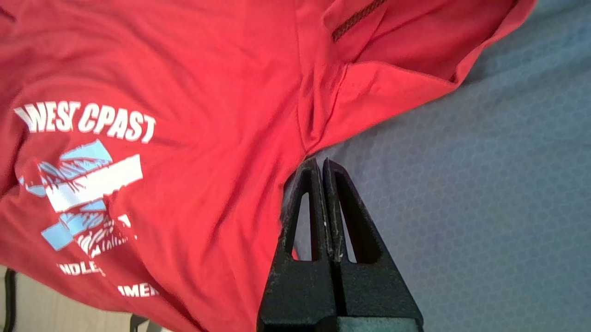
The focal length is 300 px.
### Work out how far point (456, 160) is from the camera's viewpoint. Give it in centimeters.
21.7cm.

### what depth is point (371, 240) at
Give it in centimeters.
9.0cm.

### Quick one: depth of point (562, 293), in centimeters?
20.8cm.

### how much further back is point (15, 154) compared to point (274, 194)
Give it in centimeters.
5.8cm.

